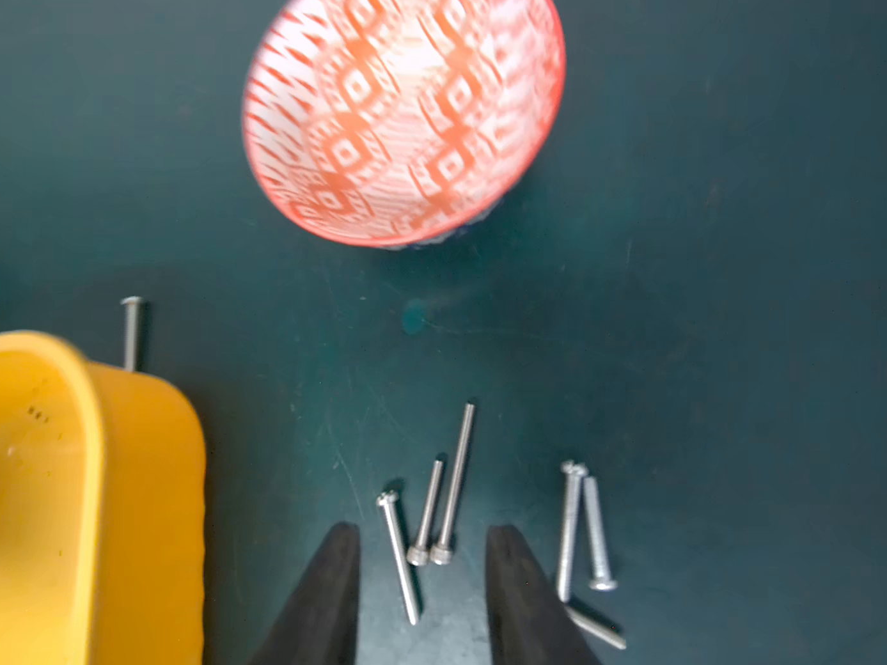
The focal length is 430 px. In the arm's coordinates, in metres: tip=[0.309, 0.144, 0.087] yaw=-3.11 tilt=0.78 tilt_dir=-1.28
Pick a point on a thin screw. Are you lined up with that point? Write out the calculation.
Thin screw: at (389, 497)
Going straight down, the gripper lands at: (461, 506)
Gap right in the picture ≈ -0.028 m
Gap up in the picture ≈ 0.003 m
Picture right, in the arm's axes = (cos(yaw), sin(yaw)) = (cos(-3.11), sin(-3.11)) = (-1.000, -0.032)
Picture up, in the arm's axes = (-sin(yaw), cos(yaw)) = (0.032, -1.000)
Move = gap right * picture right + gap up * picture up = -0.028 * (-1.000, -0.032) + 0.003 * (0.032, -1.000) = (0.028, -0.002) m
Target = tip + move = (0.309, 0.144) + (0.028, -0.002) = (0.337, 0.142) m
Distance to move = sqrt(0.028^2 + (-0.002)^2) = 0.028 m
Lined up (within 0.02 m)? 0.028 >= 0.02, so no
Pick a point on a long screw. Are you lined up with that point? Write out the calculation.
Long screw: at (602, 582)
Going straight down, the gripper lands at: (461, 506)
Gap right in the picture ≈ 0.048 m
Gap up in the picture ≈ -0.021 m
Picture right, in the arm's axes = (cos(yaw), sin(yaw)) = (cos(-3.11), sin(-3.11)) = (-1.000, -0.032)
Picture up, in the arm's axes = (-sin(yaw), cos(yaw)) = (0.032, -1.000)
Move = gap right * picture right + gap up * picture up = 0.048 * (-1.000, -0.032) + (-0.021) * (0.032, -1.000) = (-0.049, 0.019) m
Target = tip + move = (0.309, 0.144) + (-0.049, 0.019) = (0.260, 0.163) m
Distance to move = sqrt((-0.049)^2 + 0.019^2) = 0.053 m
Lined up (within 0.02 m)? 0.053 >= 0.02, so no
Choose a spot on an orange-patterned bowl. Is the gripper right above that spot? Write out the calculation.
Orange-patterned bowl: at (402, 98)
Going straight down, the gripper lands at: (461, 506)
Gap right in the picture ≈ -0.020 m
Gap up in the picture ≈ 0.164 m
Picture right, in the arm's axes = (cos(yaw), sin(yaw)) = (cos(-3.11), sin(-3.11)) = (-1.000, -0.032)
Picture up, in the arm's axes = (-sin(yaw), cos(yaw)) = (0.032, -1.000)
Move = gap right * picture right + gap up * picture up = -0.020 * (-1.000, -0.032) + 0.164 * (0.032, -1.000) = (0.025, -0.163) m
Target = tip + move = (0.309, 0.144) + (0.025, -0.163) = (0.334, -0.019) m
Distance to move = sqrt(0.025^2 + (-0.163)^2) = 0.165 m
Lined up (within 0.02 m)? 0.165 >= 0.02, so no
